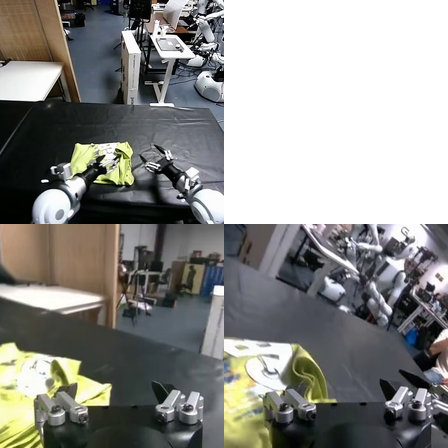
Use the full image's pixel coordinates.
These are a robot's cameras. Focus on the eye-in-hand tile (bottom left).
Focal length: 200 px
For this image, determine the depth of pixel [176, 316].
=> approximately 428.7 cm
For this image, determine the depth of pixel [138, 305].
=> approximately 448.0 cm
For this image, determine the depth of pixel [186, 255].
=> approximately 672.9 cm
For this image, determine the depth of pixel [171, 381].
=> approximately 42.2 cm
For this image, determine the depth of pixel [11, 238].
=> approximately 197.6 cm
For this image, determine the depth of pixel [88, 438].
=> approximately 12.9 cm
